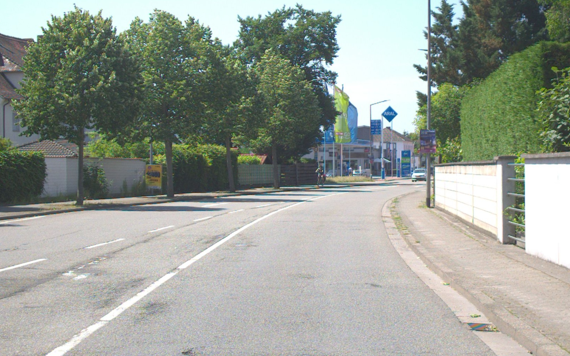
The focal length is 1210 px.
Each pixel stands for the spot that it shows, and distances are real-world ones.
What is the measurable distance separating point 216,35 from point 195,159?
12565 millimetres

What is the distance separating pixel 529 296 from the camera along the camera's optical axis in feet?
45.6

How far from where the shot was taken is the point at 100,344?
10.2 metres

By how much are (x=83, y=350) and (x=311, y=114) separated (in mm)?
70123

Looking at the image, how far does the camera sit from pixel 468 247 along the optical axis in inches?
858

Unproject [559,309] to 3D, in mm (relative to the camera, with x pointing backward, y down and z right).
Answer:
(-12597, 1355, 2856)

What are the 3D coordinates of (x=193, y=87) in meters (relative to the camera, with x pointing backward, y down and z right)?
(-54.27, -4.03, -4.09)

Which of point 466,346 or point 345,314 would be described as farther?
point 345,314

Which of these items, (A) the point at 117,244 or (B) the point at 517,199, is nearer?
(B) the point at 517,199

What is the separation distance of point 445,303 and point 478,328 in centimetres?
205

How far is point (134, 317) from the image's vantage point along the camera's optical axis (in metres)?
12.4

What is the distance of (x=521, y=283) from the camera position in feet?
49.9

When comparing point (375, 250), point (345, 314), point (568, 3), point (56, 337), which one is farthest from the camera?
point (568, 3)

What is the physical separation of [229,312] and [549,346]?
3.92m

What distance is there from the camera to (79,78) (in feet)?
141

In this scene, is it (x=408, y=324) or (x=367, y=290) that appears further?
(x=367, y=290)

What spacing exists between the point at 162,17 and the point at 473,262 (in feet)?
129

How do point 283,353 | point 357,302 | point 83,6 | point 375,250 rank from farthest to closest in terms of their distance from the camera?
point 83,6 → point 375,250 → point 357,302 → point 283,353

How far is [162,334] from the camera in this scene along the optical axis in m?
10.9

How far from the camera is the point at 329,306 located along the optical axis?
13158 millimetres

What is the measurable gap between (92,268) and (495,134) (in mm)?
16651

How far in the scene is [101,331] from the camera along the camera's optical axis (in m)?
11.1

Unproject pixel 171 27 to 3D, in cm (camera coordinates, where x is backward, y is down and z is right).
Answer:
(-5506, -678, -516)
